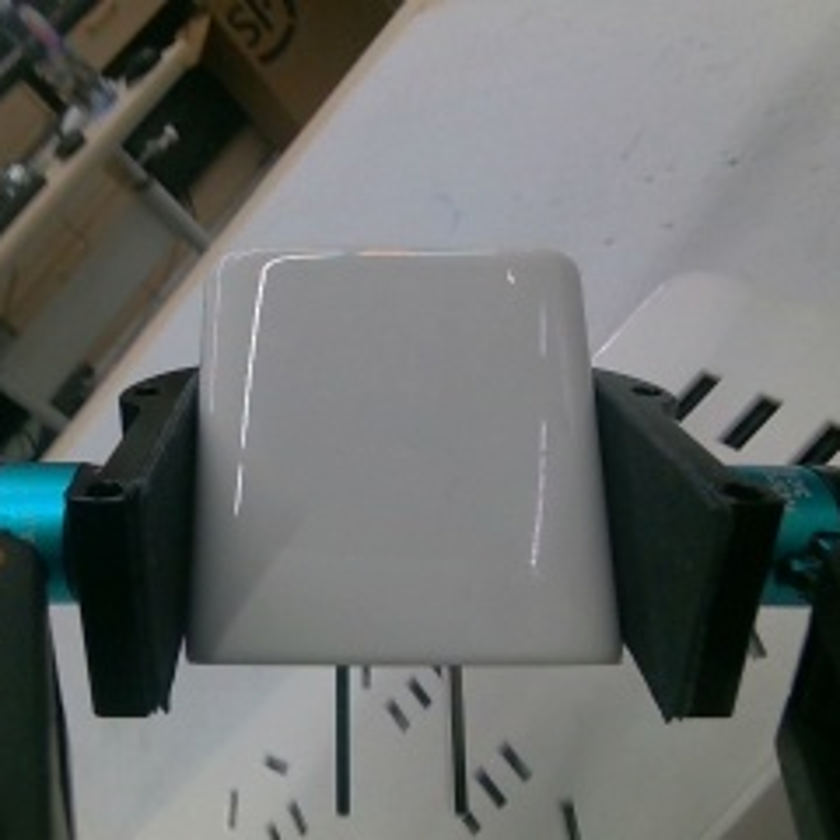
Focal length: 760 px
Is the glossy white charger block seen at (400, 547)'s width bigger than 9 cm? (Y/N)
N
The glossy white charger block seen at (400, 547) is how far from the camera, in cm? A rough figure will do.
~7 cm
